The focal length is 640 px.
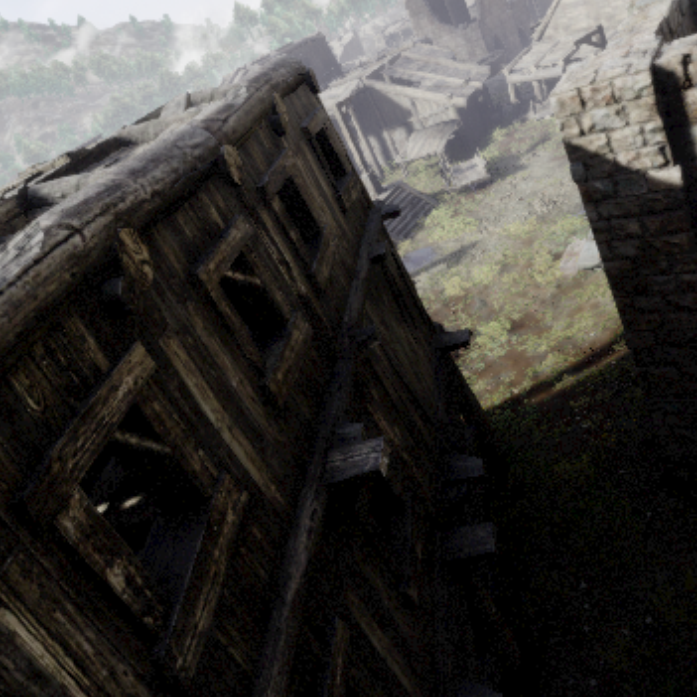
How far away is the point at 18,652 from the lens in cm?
282

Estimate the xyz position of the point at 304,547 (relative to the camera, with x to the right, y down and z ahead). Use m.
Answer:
(-0.33, 1.48, 5.05)

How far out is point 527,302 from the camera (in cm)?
2041

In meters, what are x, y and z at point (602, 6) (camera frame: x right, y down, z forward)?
(12.62, -16.94, 29.81)

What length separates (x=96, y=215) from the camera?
13.3 feet

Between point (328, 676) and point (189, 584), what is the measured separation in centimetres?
161

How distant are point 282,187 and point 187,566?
4.99m

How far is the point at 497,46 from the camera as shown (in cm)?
5527

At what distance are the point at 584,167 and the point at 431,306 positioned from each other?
1326 centimetres

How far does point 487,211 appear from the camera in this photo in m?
26.8

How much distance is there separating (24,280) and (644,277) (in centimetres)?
862

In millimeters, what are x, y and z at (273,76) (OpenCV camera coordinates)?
(-1002, -3649, 8095)

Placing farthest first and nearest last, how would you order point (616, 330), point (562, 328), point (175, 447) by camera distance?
point (562, 328) > point (616, 330) > point (175, 447)

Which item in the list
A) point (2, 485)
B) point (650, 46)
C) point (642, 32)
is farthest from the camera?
point (642, 32)

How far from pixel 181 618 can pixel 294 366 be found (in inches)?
106

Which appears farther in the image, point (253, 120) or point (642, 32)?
point (642, 32)

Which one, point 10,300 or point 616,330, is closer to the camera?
point 10,300

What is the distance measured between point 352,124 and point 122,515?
36003mm

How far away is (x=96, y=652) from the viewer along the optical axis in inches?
127

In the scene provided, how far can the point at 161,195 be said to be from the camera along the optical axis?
485 centimetres

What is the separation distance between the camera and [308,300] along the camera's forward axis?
6.91 m

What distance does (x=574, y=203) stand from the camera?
23.8 m

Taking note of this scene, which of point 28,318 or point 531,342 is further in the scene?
point 531,342
